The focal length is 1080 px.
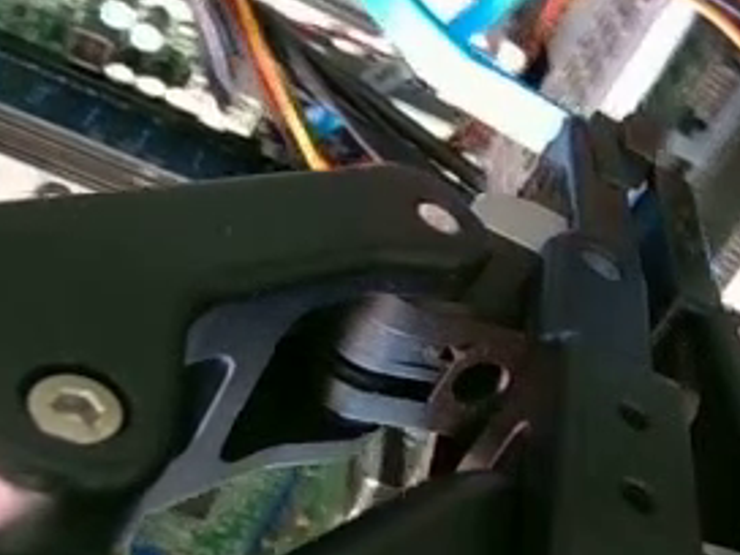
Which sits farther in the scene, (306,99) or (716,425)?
(306,99)

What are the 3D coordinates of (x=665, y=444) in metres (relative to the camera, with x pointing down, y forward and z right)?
(0.014, 0.089, 0.025)

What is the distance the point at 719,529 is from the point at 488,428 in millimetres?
25

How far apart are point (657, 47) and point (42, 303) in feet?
0.43

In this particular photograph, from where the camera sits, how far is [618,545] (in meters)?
0.08

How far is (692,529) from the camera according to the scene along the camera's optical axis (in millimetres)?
81

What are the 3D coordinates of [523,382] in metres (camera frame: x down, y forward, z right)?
(0.010, 0.101, 0.015)

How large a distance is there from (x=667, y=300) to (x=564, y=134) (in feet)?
0.11

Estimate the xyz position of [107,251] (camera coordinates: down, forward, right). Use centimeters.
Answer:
(-0.2, 8.9, -2.0)

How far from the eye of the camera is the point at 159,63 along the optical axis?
32.6 centimetres

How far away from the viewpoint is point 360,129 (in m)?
0.28

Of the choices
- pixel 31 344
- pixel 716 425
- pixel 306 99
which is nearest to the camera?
pixel 31 344

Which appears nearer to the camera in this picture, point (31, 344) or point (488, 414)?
point (31, 344)

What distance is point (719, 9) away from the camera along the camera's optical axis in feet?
0.54

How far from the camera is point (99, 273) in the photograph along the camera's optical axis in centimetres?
8.6

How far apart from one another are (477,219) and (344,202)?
18 mm

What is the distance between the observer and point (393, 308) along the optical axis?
108mm

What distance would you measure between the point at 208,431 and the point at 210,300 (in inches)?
0.61

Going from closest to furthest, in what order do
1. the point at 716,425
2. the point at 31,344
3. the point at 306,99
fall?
1. the point at 31,344
2. the point at 716,425
3. the point at 306,99

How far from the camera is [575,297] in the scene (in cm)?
10.8

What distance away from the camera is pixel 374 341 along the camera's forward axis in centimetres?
10.8

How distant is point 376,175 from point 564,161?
3.6cm
